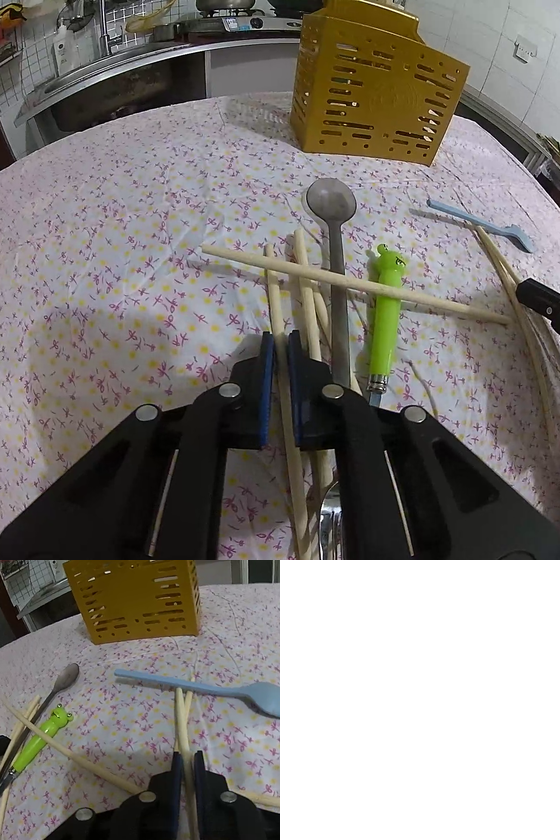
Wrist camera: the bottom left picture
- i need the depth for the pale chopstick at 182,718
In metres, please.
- Maybe 0.15 metres.
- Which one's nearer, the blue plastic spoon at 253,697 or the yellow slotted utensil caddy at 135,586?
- I'd say the blue plastic spoon.
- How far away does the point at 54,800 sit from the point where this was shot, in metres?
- It's about 0.14 metres away.
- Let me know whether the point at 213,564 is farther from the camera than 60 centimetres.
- Yes
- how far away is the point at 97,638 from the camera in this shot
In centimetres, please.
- Its depth is about 28 centimetres.
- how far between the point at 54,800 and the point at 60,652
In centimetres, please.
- About 24 centimetres.
